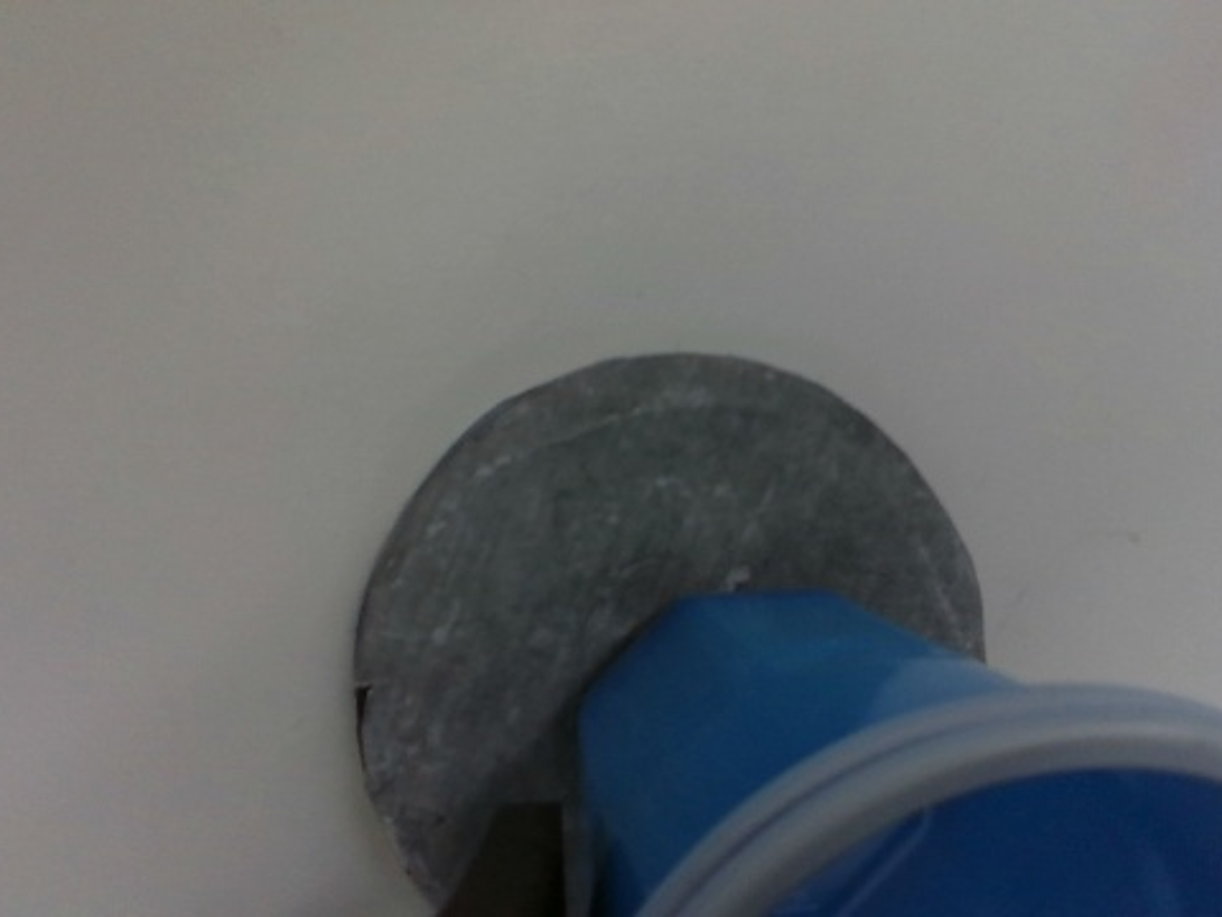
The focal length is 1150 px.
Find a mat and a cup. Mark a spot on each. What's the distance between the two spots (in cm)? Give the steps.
Mat: at (543, 561), depth: about 15.8 cm
Cup: at (826, 739), depth: about 14.1 cm
Offset in the image plane: about 4.1 cm
Depth offset = 15.8 - 14.1 = 1.7 cm
Total distance = sqrt(offset in the image plane^2 + depth offset^2) = sqrt(4.1^2 + 1.7^2) = 4.4 cm
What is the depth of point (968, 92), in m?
0.162
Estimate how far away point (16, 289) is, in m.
0.145
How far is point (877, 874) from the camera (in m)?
0.161
